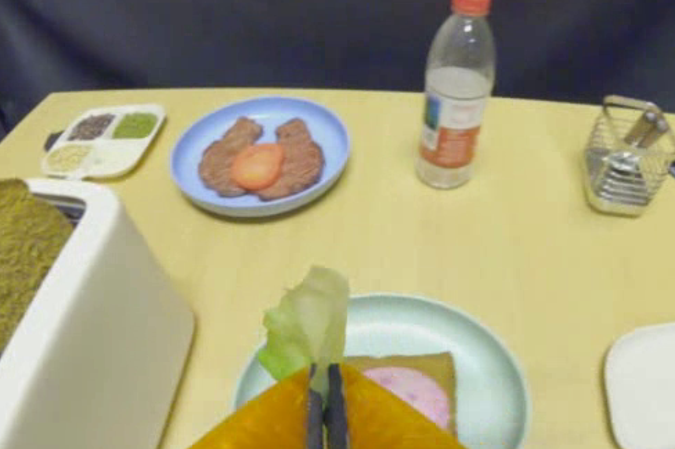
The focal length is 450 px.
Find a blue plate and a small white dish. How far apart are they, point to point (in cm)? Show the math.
Blue plate: pixel (273, 108), depth ~ 57.5 cm
Small white dish: pixel (672, 366), depth ~ 27.5 cm
Difference across the image ~ 48.7 cm
Depth difference = 57.5 - 27.5 = 30.0 cm
Straight-line distance = sqrt(difference across the image**2 + depth difference**2) = sqrt(48.7**2 + 30.0**2) = 57.2 cm
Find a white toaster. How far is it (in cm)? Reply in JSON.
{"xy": [39, 415], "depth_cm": 13.9}
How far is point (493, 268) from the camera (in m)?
0.391
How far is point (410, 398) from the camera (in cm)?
27.3
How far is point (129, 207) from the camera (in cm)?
46.1
